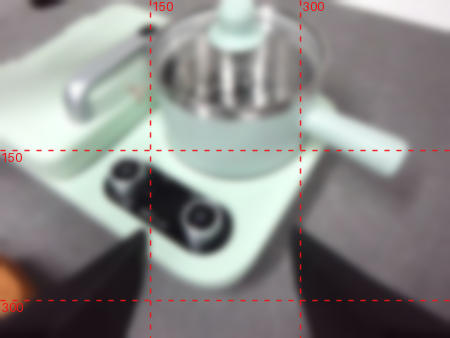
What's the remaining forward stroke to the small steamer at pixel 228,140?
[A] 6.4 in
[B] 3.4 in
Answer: A
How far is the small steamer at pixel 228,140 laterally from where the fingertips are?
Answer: right: 0.3 in
